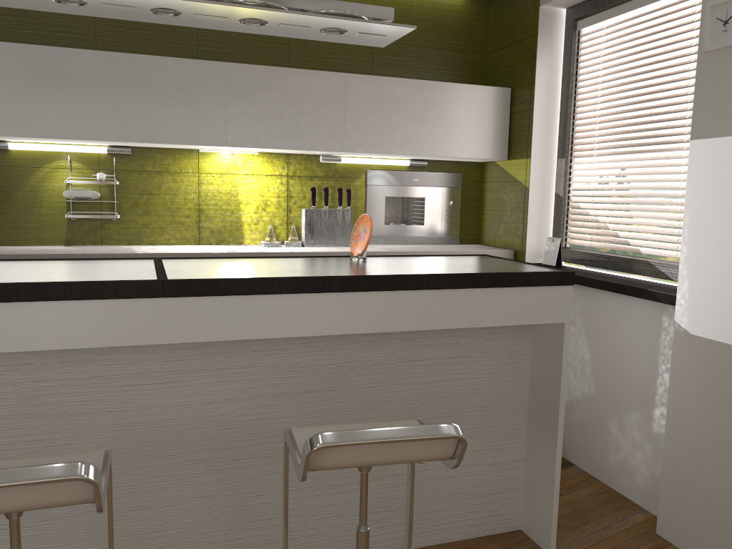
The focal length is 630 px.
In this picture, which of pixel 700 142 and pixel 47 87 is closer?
pixel 700 142

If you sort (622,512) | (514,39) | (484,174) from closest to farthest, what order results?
(622,512) → (514,39) → (484,174)

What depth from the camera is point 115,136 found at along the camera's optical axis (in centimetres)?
315

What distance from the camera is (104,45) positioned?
3380 millimetres

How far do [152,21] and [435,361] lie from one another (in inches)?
63.5

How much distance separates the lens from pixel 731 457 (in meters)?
2.34

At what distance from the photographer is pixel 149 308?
74.2 inches

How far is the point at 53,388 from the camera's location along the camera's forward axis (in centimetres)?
201

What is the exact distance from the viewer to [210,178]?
12.0ft

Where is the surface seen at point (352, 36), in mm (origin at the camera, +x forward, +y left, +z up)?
(2377, 52, 891)

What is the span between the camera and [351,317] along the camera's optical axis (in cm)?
210

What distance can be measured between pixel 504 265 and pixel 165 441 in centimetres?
143

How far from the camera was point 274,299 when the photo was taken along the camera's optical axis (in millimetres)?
2006

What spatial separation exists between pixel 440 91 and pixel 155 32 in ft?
5.32

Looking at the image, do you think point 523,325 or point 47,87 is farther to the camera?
point 47,87

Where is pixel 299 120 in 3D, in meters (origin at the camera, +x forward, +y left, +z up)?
(3.44, 0.36, 0.84)

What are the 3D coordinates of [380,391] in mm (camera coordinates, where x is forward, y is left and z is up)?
(2398, -55, -442)

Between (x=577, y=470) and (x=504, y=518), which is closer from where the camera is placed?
(x=504, y=518)

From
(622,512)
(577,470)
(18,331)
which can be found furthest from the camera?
(577,470)

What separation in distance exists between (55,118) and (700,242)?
292 centimetres

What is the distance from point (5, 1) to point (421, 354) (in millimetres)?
1852

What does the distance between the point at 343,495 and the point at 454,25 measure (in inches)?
118

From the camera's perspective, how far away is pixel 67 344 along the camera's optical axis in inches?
71.7
